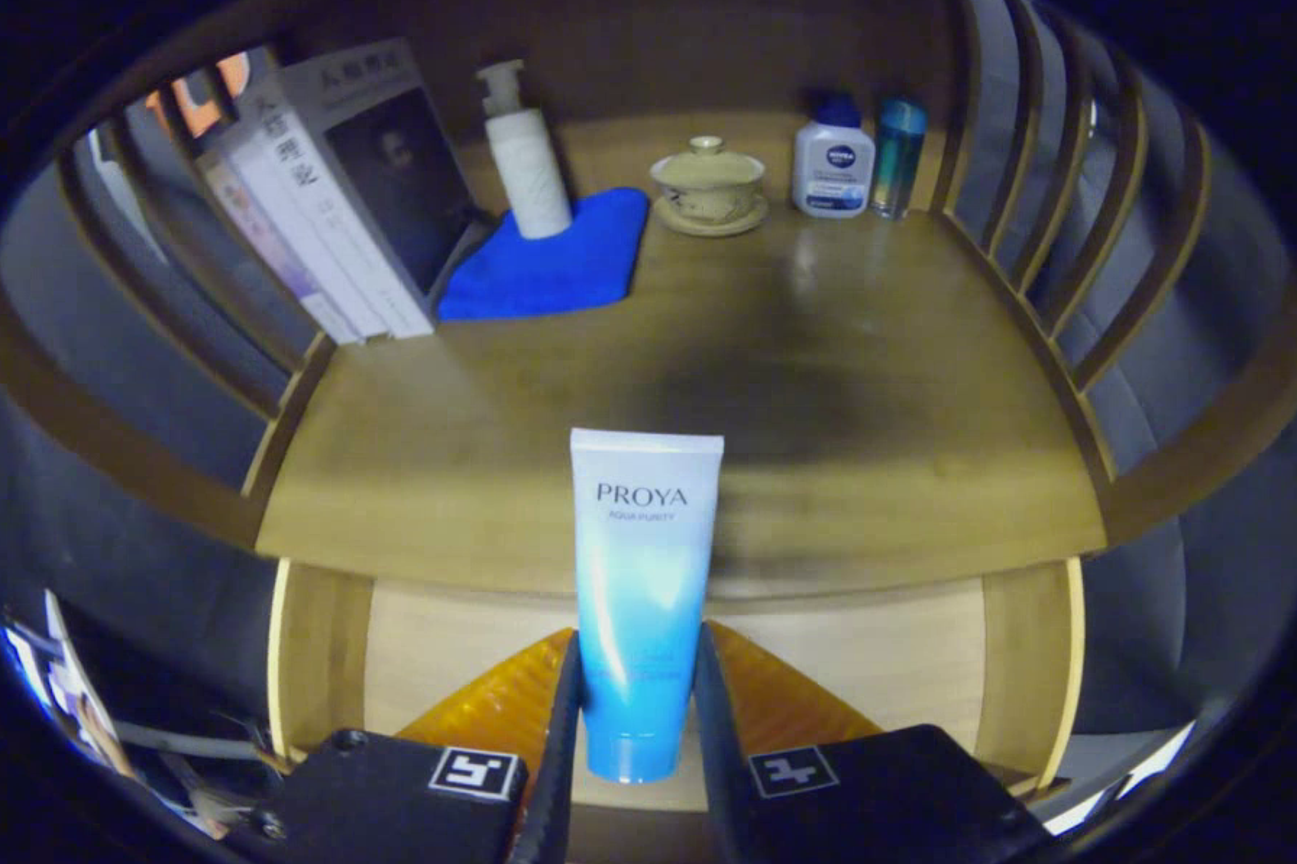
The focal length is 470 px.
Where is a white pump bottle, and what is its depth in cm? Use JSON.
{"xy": [527, 159], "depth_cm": 26.5}
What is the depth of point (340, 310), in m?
0.271
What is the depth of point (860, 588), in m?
0.178
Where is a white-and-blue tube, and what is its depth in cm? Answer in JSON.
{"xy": [641, 599], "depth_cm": 11.6}
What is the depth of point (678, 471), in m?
0.114
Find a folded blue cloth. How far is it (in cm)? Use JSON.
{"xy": [553, 267], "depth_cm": 29.6}
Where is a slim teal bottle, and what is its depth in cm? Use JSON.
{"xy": [898, 152], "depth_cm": 24.9}
